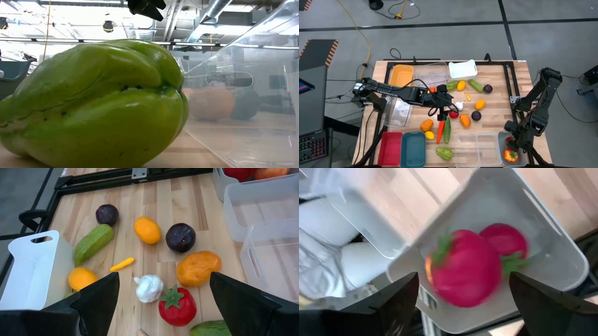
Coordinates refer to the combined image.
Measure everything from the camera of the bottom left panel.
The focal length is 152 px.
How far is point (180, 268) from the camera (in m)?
0.302
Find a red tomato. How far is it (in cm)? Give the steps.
Location: (177, 307)
Endpoints: (160, 298), (195, 314)
Span in pixels = √((195 − 160)² + (314 − 298)²) = 38 px
Actual span ≈ 6.6 cm
Depth = focal length × actual span / span in pixels = 152 × 6.6 / 38 = 26.4 cm
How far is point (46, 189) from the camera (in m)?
2.190
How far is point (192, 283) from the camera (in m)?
0.288
